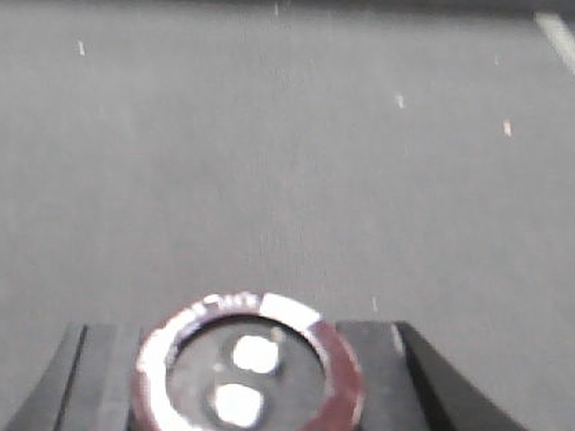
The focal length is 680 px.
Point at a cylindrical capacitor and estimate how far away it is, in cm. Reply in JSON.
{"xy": [248, 402], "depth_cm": 8.6}
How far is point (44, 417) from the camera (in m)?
0.087
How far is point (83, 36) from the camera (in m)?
0.687
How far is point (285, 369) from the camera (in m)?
0.090
